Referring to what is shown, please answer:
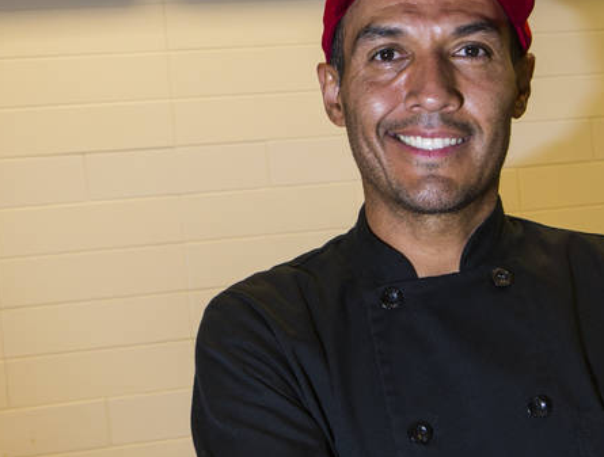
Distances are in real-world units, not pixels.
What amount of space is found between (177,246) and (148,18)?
1.66 ft

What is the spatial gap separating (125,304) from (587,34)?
1.29 meters

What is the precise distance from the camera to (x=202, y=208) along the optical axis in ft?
10.3

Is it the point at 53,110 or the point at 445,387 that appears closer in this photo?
the point at 445,387

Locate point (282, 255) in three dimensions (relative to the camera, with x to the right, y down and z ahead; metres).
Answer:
(-0.04, 0.06, 3.18)

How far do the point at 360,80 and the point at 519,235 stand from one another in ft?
0.91

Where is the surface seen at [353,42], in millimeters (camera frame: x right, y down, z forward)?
(63, -228, 1726)

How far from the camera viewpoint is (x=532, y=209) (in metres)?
3.37

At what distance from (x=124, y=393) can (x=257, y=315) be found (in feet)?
4.82

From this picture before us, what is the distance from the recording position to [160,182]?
10.2 feet

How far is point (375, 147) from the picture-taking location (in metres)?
1.68

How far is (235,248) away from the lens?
3.15 metres

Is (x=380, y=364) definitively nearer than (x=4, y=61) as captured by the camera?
Yes

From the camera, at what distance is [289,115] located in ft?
10.5

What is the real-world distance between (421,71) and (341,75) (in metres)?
0.13

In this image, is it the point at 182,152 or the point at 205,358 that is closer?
the point at 205,358

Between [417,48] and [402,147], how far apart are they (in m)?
0.12

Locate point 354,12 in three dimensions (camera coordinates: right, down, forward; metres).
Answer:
(0.07, -0.27, 1.73)

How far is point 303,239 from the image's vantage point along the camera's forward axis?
126 inches

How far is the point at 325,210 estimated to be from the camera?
3218 mm

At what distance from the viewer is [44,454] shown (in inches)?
119
